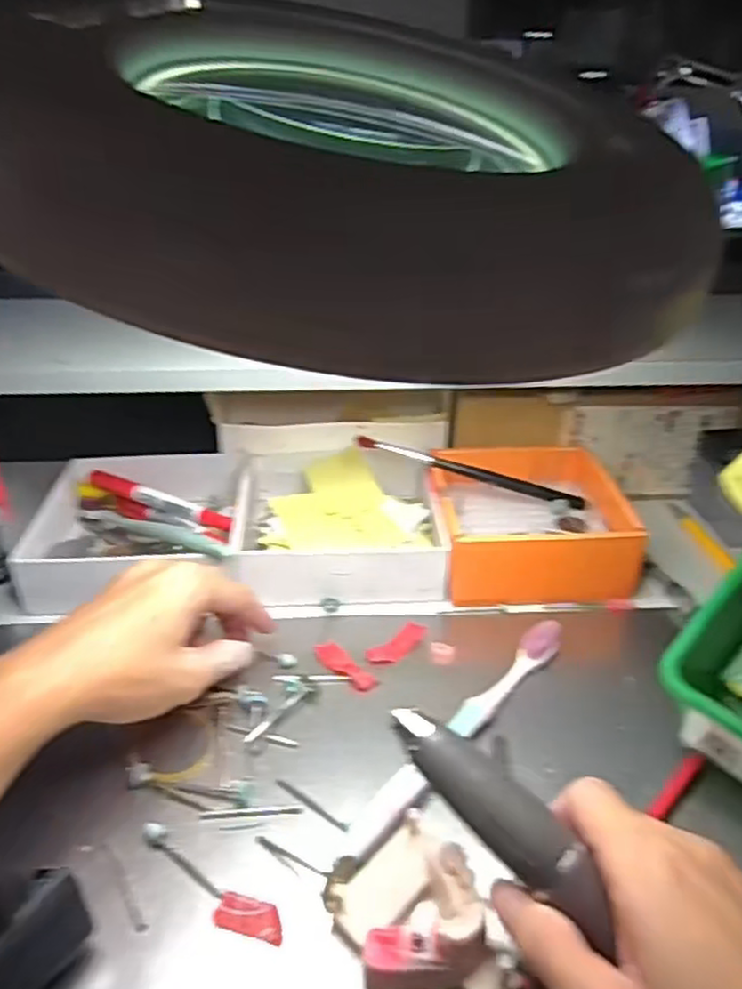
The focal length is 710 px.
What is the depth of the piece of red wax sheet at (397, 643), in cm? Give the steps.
Edge pixels: (370, 664), (425, 627)
True span ≈ 3.8 cm
Span in pixels = √((425 - 370)² + (664 - 627)²) = 66 px
Depth = focal length · true span / span in pixels = 710 · 3.8 / 66 = 40.9 cm
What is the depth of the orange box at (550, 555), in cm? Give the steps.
Edge pixels: (441, 529), (645, 529)
True span ≈ 13.9 cm
Span in pixels = 645 - 441 = 204 px
Depth = focal length · true span / span in pixels = 710 · 13.9 / 204 = 48.4 cm
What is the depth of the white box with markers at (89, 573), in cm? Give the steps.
Edge pixels: (25, 613), (221, 454)
True span ≈ 17.3 cm
Span in pixels = √((221 - 25)² + (613 - 454)²) = 252 px
Depth = focal length · true span / span in pixels = 710 · 17.3 / 252 = 48.7 cm
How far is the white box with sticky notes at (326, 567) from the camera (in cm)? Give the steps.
Edge pixels: (236, 490), (444, 600)
True span ≈ 16.4 cm
Span in pixels = √((444 - 236)² + (600 - 490)²) = 235 px
Depth = focal length · true span / span in pixels = 710 · 16.4 / 235 = 49.5 cm
